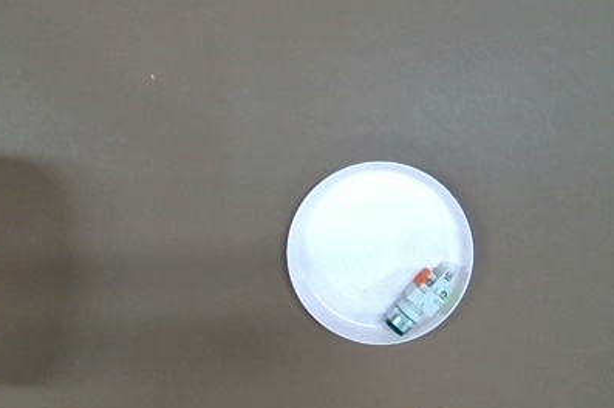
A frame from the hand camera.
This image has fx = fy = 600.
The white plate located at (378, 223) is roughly 18.4cm across.
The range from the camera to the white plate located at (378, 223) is 60.9cm.
